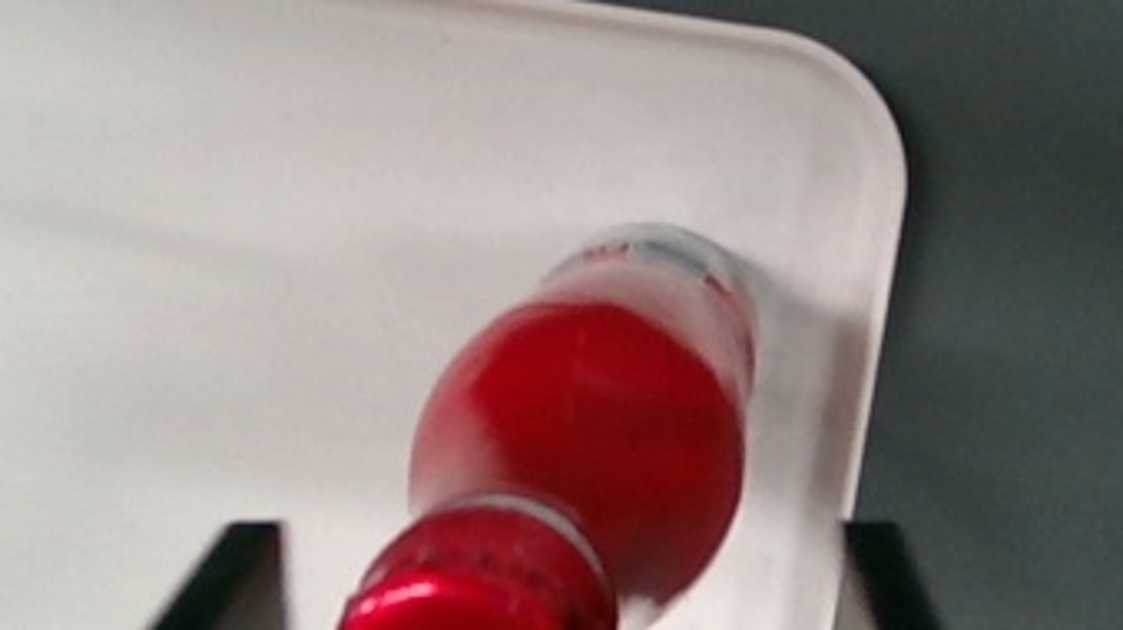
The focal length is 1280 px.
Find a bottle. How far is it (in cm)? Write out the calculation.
Pixel: (578, 449)
Endpoints: (411, 468), (691, 579)
Apparent size = √((691 - 411)² + (579 - 468)²) = 301 px
Real size ≈ 4.0 cm
Distance from the camera = focal length × real size / apparent size = 1280 × 4.0 / 301 = 17.0 cm
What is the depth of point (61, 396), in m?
0.32
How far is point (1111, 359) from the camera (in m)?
0.29
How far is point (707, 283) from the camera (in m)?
0.25
